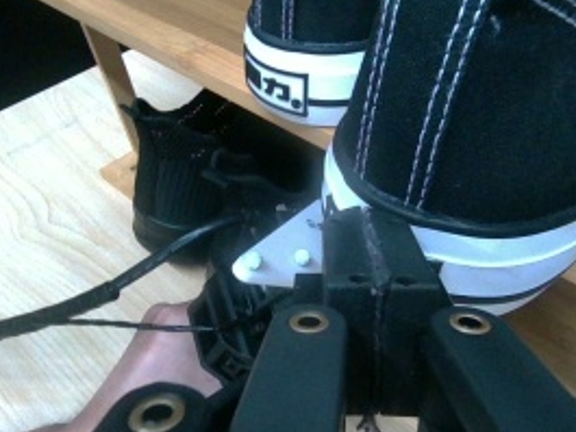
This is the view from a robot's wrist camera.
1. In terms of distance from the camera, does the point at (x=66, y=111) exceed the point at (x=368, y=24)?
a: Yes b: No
a
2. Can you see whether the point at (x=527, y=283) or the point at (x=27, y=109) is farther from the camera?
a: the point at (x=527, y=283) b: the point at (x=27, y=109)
b
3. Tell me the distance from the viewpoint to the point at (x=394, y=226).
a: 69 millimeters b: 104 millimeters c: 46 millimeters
b
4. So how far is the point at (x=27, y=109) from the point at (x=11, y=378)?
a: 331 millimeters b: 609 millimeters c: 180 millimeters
a
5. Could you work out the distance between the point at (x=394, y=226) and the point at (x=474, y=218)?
18 millimeters
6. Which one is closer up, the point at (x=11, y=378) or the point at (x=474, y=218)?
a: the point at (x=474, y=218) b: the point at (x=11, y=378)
a
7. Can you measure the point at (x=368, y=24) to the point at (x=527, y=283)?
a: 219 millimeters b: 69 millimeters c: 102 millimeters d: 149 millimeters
c
